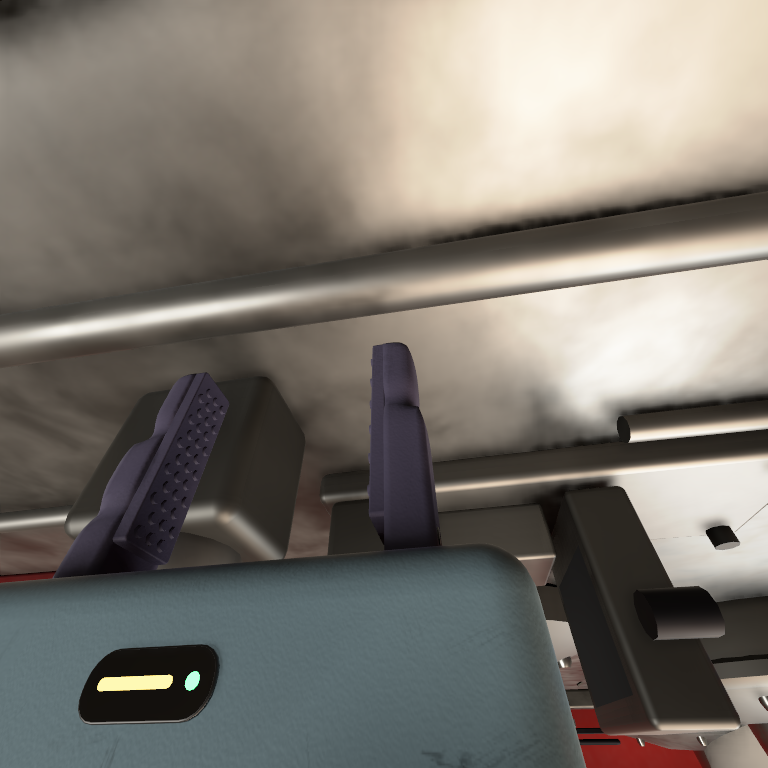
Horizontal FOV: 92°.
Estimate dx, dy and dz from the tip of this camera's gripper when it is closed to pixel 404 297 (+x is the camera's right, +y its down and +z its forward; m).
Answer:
(0.010, -0.024, 0.013)

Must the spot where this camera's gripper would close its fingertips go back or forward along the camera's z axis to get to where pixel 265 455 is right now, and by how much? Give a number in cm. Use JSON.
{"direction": "forward", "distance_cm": 4.8}

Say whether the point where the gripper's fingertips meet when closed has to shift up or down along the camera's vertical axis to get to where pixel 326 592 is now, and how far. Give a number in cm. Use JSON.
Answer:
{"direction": "down", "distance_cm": 3.6}

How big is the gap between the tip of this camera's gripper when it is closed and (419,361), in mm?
69

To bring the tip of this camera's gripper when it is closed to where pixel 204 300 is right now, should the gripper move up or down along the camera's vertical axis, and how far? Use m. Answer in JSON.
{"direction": "up", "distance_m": 0.025}

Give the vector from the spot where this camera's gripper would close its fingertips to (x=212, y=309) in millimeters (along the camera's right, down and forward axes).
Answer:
(-60, -21, 18)

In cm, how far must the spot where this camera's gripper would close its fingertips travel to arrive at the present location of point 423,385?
8.2

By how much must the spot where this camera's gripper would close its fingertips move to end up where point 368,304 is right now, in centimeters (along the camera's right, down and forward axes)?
(-0.3, -2.2, 1.5)

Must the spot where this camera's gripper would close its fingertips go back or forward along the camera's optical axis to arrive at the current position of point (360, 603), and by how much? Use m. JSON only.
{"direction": "back", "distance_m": 0.068}

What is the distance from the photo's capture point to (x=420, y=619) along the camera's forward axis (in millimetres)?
48

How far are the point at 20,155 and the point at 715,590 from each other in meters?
0.715

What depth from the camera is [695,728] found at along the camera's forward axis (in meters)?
0.150

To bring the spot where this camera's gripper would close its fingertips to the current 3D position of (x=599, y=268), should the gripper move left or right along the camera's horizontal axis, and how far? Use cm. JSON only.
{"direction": "right", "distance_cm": 7.5}

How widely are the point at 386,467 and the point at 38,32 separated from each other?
14.7 centimetres

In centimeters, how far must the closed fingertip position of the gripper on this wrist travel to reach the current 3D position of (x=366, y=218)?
5.6

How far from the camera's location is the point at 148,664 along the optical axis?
1.97 inches

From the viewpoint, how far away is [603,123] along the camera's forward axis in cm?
11.4

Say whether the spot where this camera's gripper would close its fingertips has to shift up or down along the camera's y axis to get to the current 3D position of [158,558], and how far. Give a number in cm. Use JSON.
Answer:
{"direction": "down", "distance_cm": 4.9}

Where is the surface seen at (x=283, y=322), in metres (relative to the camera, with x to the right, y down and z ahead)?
(-0.038, -0.023, 0.140)

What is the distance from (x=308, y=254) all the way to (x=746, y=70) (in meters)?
0.143
